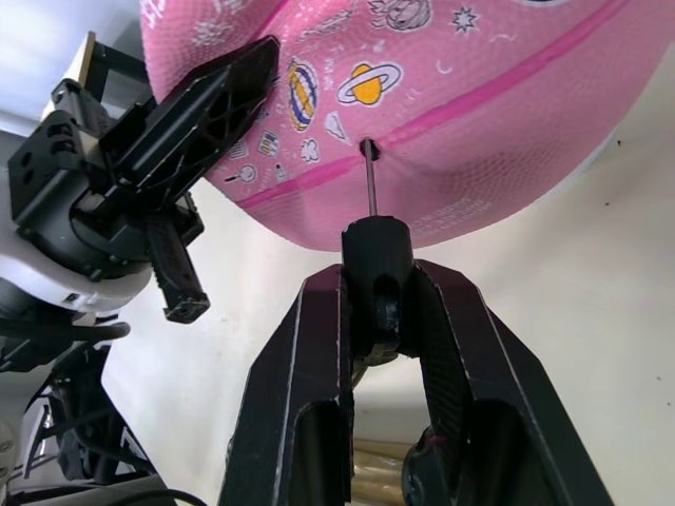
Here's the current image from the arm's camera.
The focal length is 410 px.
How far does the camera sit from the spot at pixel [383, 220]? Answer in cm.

9.8 centimeters

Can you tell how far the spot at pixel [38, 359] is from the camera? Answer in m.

0.160 meters

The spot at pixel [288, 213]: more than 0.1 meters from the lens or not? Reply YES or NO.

YES

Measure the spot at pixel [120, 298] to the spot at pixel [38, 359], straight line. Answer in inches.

1.6 inches

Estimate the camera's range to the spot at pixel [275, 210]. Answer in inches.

6.1 inches

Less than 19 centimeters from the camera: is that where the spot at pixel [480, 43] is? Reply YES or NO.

YES

